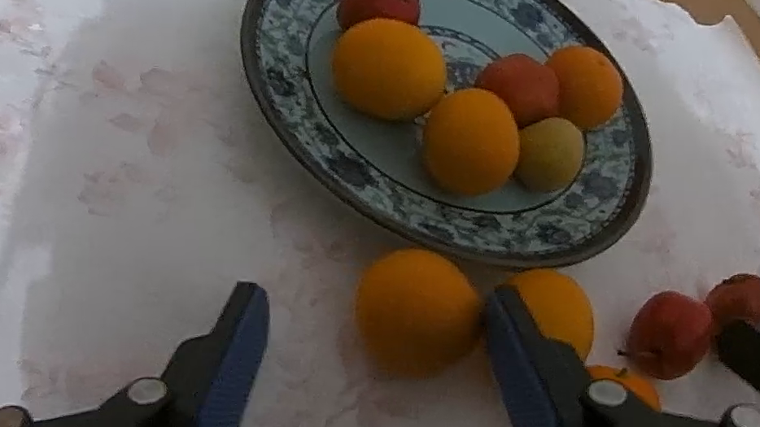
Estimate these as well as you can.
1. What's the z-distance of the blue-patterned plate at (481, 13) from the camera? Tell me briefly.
Looking through the camera, the blue-patterned plate at (481, 13) is about 23.5 cm away.
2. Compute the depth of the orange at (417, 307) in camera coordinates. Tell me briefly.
Relative to the camera, the orange at (417, 307) sits at a depth of 11.7 cm.
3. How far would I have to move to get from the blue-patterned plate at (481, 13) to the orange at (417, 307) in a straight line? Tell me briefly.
The straight-line distance between the blue-patterned plate at (481, 13) and the orange at (417, 307) is 16.6 cm.
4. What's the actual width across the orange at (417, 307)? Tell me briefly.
A grasp on the orange at (417, 307) requires a jaw opening of about 3.0 cm.
